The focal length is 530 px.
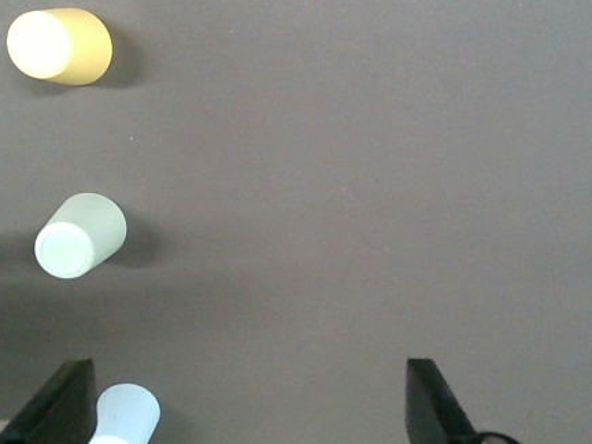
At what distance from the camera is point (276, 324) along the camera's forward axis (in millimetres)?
621

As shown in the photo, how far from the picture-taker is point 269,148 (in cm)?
56.1

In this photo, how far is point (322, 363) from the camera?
640 mm

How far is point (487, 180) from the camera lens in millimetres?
588

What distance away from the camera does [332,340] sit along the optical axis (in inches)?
24.88

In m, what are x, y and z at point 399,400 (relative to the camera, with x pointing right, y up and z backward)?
(0.125, -0.217, -0.662)

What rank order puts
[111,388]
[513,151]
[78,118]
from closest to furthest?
1. [78,118]
2. [513,151]
3. [111,388]

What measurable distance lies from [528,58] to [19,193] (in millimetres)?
558

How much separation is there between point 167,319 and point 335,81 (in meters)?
0.326

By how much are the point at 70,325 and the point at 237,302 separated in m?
0.194

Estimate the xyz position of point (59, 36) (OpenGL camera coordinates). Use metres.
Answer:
(-0.202, 0.159, -0.435)

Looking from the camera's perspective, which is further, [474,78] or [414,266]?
[414,266]

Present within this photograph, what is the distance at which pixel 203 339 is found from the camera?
621mm

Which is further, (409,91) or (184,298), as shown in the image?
(184,298)

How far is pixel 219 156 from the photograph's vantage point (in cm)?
56.0

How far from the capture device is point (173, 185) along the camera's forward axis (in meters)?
0.566

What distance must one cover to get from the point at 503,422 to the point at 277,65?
20.30 inches

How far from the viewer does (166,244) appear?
584 mm

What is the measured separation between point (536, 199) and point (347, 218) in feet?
0.696

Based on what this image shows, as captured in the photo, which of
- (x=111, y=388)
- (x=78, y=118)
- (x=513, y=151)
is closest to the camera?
(x=78, y=118)

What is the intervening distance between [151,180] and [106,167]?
0.049 metres

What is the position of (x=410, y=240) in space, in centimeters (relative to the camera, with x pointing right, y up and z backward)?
(12.8, -2.0, -60.2)

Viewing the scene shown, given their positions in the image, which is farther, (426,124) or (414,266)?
(414,266)
